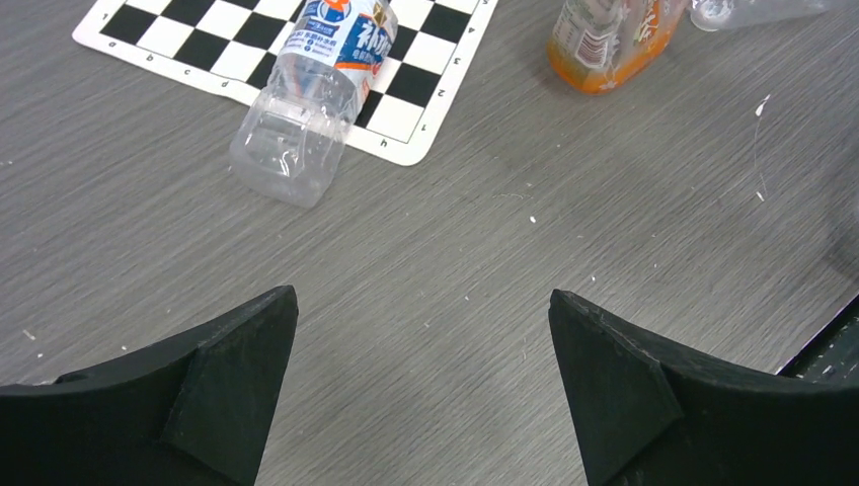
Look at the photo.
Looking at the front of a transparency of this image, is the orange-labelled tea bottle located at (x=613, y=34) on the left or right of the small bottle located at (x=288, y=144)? Right
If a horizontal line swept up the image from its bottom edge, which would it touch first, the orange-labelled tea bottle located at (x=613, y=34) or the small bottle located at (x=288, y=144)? The small bottle
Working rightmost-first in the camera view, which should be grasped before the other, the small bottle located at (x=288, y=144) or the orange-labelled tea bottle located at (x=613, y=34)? The orange-labelled tea bottle
